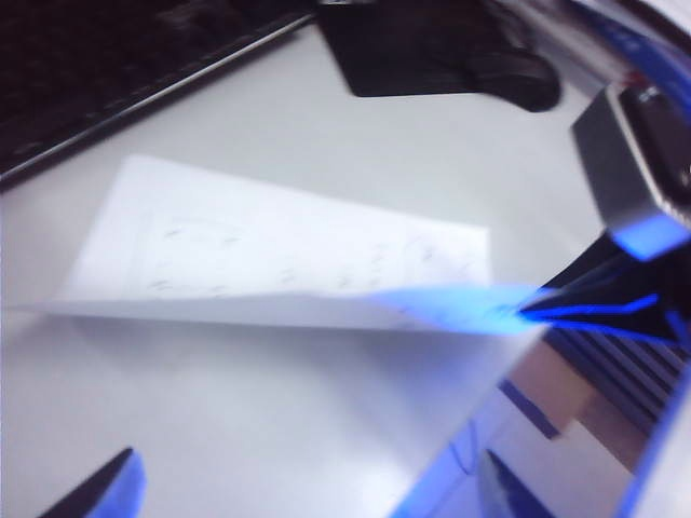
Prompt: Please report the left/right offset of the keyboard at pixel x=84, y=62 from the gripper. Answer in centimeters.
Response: Left: 19.2 cm

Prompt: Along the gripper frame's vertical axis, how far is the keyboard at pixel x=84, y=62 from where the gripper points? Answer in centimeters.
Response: Up: 3.2 cm

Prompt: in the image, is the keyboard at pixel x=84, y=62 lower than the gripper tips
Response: No

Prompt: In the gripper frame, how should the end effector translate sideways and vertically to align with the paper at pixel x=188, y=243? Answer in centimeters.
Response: Left: 11.1 cm / down: 7.8 cm

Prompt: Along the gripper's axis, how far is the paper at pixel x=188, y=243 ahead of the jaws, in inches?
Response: 9.6 in

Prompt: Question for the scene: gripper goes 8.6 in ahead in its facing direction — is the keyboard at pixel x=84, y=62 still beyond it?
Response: Yes

